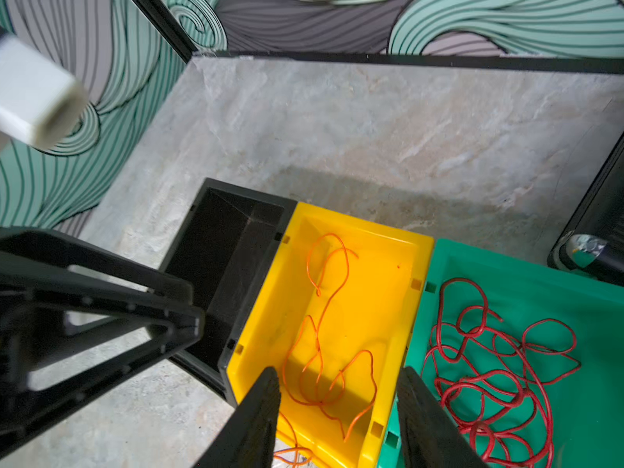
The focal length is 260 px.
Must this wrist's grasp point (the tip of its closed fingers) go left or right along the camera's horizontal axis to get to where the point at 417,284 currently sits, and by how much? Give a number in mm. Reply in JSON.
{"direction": "right", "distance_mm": 66}

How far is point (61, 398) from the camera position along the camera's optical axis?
10.7 cm

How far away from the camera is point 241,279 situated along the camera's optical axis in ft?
1.07

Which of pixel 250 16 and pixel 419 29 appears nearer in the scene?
pixel 419 29

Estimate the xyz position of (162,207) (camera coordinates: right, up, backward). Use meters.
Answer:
(-0.230, 0.039, -0.434)

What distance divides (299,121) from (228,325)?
0.27m

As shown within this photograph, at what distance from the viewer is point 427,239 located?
0.604 ft

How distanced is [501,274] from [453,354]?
8.6 cm

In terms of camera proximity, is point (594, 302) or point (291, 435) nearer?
point (594, 302)

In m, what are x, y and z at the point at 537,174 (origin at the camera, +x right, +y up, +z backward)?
(0.222, 0.055, -0.239)

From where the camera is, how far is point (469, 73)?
305mm

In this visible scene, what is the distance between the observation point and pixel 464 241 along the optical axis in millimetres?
245

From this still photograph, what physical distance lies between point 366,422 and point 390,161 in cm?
25.1

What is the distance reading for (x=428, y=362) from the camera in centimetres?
22.0

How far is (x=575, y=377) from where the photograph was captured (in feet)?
0.55

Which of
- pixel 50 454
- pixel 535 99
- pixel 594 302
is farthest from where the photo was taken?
pixel 50 454

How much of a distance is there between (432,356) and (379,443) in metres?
0.09

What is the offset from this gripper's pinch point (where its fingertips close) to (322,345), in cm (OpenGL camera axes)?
(0.4, -5.5, -16.8)

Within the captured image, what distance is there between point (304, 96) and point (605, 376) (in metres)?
0.42

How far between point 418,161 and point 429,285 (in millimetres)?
167

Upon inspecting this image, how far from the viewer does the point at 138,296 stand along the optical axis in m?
0.12

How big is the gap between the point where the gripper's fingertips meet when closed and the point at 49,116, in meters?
0.14

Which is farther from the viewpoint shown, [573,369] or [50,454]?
[50,454]

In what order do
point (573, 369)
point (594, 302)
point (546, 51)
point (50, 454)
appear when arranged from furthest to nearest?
point (50, 454)
point (546, 51)
point (573, 369)
point (594, 302)

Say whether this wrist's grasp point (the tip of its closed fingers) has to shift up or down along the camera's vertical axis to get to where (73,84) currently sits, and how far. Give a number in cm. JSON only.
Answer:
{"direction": "up", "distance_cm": 10.5}

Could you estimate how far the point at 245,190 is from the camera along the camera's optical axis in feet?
0.88

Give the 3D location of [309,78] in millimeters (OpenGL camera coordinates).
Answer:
(-2, 226, -408)
